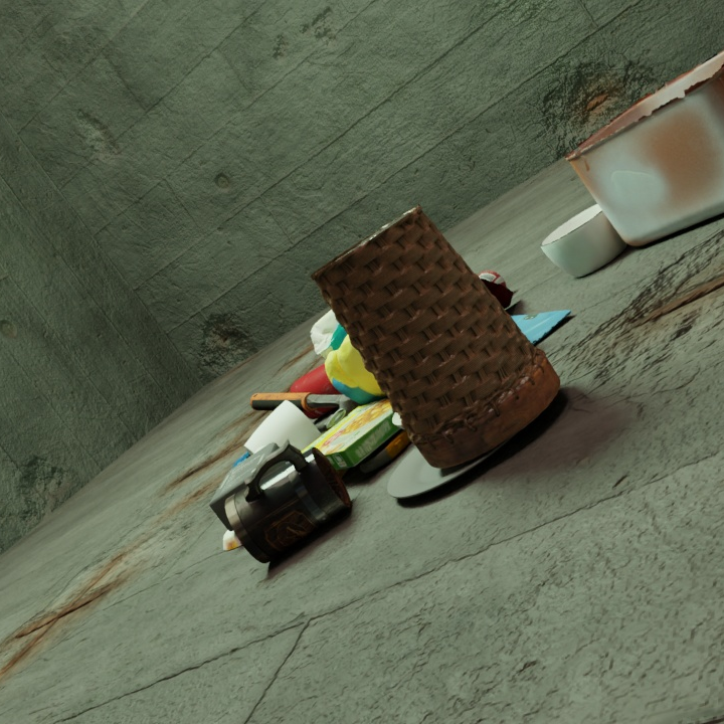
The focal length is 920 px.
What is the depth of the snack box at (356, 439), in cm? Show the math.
Edges: (303, 451), (389, 401)
Real size ≈ 11.9 cm
Apparent size = √((389 − 303)² + (451 − 401)²) = 99 px
Distance from the camera = focal length × real size / apparent size = 920 × 11.9 / 99 = 110.6 cm
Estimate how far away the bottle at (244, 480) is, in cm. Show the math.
Edges: (287, 442), (226, 528)
Real size ≈ 13.6 cm
Apparent size = √((287 − 226)² + (528 − 442)²) = 105 px
Distance from the camera = focal length × real size / apparent size = 920 × 13.6 / 105 = 119.2 cm
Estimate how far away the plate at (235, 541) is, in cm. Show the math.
Edges: (221, 547), (348, 492)
Real size ≈ 17.5 cm
Apparent size = √((348 − 221)² + (547 − 492)²) = 138 px
Distance from the camera = focal length × real size / apparent size = 920 × 17.5 / 138 = 116.7 cm
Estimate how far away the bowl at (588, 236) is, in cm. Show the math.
Edges: (553, 263), (611, 224)
Real size ≈ 9.6 cm
Apparent size = √((611 − 553)² + (263 − 224)²) = 70 px
Distance from the camera = focal length × real size / apparent size = 920 × 9.6 / 70 = 126.2 cm
